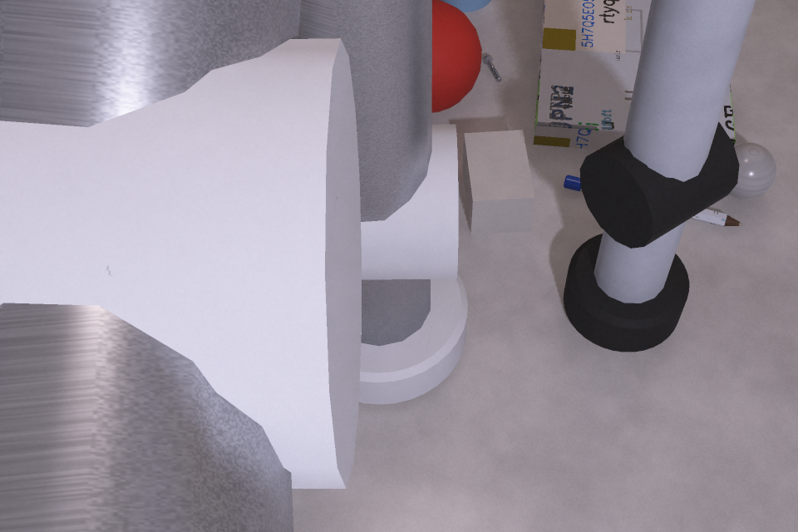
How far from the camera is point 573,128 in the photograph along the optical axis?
26.85 inches

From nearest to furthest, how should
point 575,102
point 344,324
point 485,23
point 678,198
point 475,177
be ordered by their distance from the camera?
point 344,324, point 678,198, point 475,177, point 575,102, point 485,23

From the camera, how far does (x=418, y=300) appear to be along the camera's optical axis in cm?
54.6

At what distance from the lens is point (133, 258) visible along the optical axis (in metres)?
0.140

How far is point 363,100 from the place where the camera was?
1.312 feet

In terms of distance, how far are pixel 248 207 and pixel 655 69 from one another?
0.341m

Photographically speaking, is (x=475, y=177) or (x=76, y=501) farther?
(x=475, y=177)

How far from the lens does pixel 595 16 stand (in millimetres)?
750

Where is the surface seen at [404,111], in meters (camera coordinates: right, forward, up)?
(0.002, 0.414, 0.066)

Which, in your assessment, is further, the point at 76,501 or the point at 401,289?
the point at 401,289

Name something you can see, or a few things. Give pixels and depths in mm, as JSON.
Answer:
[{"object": "ball", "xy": [754, 170], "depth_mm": 637}]

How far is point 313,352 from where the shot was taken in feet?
0.466

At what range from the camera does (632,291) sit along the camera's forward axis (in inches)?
22.36

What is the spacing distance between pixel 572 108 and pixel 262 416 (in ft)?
1.903

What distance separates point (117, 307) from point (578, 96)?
598 mm

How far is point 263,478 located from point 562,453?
0.438 m

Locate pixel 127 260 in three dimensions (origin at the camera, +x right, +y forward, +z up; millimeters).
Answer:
(-39, 140, 1)

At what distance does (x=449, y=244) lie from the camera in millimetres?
474
